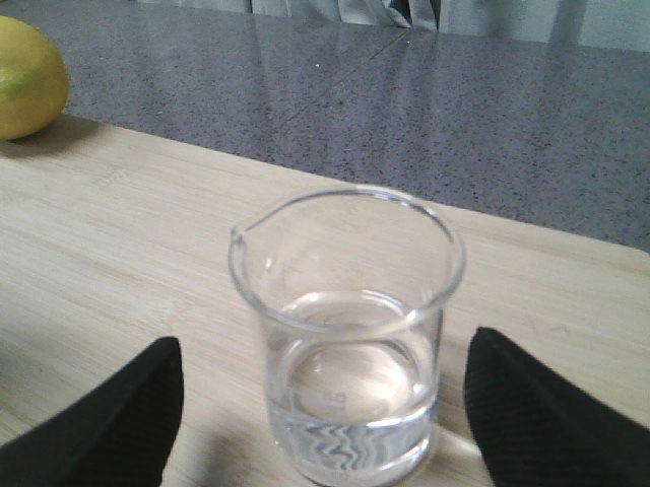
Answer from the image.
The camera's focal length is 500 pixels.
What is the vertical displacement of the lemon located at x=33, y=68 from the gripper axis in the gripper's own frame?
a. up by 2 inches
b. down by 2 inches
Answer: a
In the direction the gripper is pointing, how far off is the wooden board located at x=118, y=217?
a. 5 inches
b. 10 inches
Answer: a
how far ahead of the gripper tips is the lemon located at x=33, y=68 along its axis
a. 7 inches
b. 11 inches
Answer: a
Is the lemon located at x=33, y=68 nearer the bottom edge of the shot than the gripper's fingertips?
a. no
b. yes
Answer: a
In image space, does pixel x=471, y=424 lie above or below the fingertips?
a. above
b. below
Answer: b
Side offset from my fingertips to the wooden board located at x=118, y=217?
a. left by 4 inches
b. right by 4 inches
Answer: a
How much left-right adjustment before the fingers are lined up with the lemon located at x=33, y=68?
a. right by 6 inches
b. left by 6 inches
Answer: b
